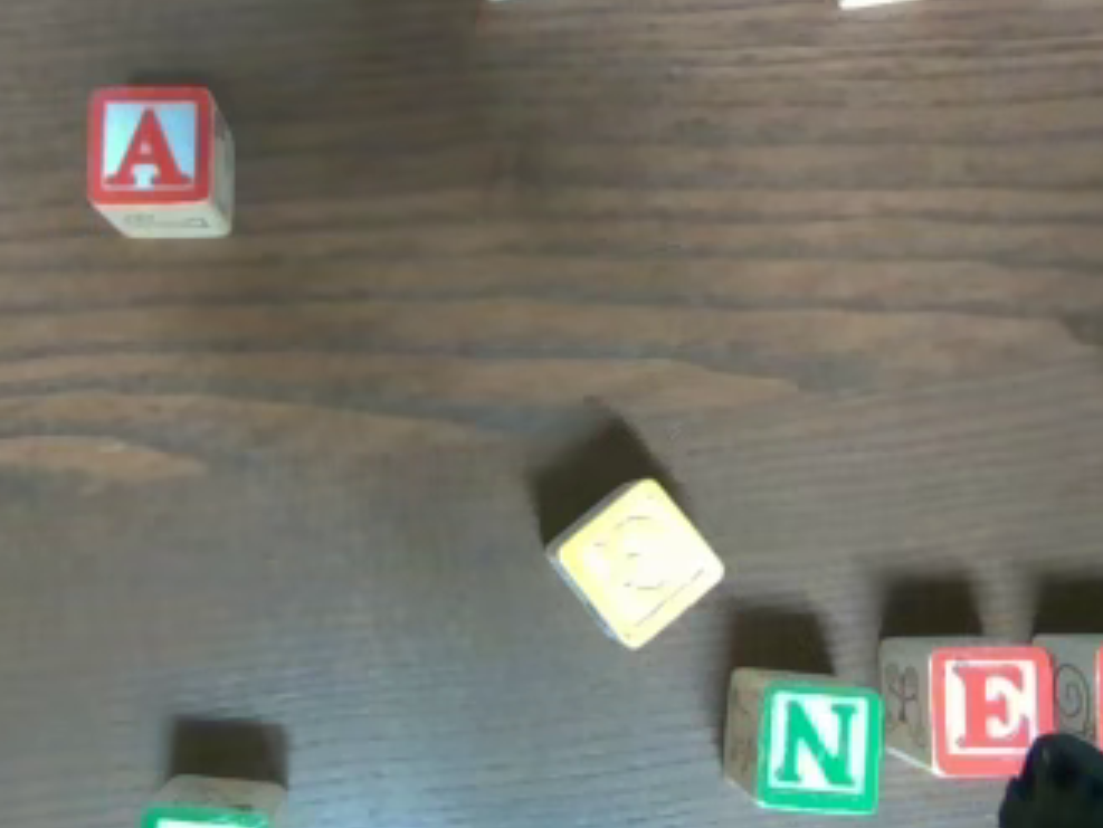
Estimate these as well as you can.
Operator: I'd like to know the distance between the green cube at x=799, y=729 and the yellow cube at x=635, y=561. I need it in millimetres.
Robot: Around 55 millimetres.
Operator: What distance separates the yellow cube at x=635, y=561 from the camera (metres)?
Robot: I'd say 0.261 metres.
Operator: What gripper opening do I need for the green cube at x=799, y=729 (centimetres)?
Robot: 3.7 centimetres
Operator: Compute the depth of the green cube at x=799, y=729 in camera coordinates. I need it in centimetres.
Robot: 25.8 centimetres from the camera.
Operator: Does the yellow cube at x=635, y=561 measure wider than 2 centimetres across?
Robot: yes
